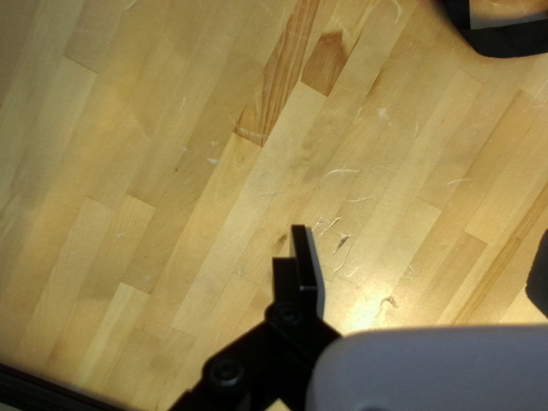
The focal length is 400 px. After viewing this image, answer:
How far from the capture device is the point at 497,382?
71 mm

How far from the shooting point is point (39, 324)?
13.42 inches

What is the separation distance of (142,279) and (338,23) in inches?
10.35

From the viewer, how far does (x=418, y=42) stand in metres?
0.327

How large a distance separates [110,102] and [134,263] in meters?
0.134

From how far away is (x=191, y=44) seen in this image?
308mm

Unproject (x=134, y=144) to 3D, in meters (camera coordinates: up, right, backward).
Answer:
(0.049, -0.111, -0.318)

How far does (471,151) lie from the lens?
0.351 m

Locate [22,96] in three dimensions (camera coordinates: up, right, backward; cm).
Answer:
(8.3, -19.2, -30.1)

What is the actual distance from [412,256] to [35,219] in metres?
0.324

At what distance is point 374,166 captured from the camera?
1.130ft

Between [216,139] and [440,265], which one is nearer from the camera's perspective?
[216,139]

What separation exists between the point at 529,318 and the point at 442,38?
27.1cm

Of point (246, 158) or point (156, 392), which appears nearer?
point (246, 158)

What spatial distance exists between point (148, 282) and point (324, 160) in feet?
0.599

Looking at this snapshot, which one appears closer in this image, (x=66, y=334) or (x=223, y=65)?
(x=223, y=65)

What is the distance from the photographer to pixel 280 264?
0.439 ft

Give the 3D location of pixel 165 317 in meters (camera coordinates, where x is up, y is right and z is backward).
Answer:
(-0.100, -0.097, -0.352)

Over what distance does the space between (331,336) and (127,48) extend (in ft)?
0.930

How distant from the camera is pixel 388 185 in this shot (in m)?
0.349

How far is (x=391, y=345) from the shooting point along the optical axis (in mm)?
79
